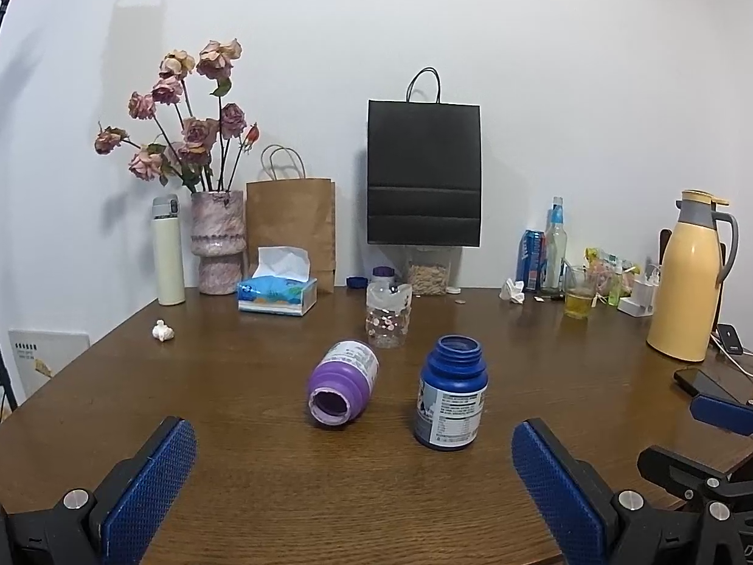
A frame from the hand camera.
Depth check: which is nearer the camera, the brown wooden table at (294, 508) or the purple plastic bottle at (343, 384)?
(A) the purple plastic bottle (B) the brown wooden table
B
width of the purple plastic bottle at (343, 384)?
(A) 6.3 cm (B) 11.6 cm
A
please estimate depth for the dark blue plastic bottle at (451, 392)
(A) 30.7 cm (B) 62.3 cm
A
